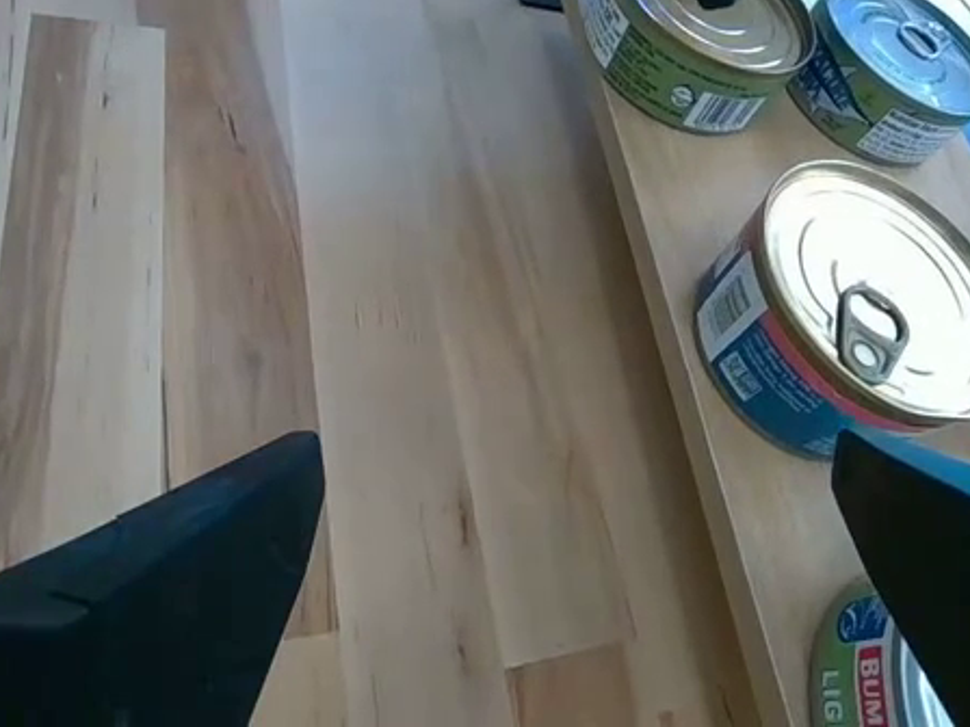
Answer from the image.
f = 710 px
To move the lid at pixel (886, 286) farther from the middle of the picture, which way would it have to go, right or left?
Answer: right
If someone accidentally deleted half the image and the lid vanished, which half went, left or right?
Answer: right
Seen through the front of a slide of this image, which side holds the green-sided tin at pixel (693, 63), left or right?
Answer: right
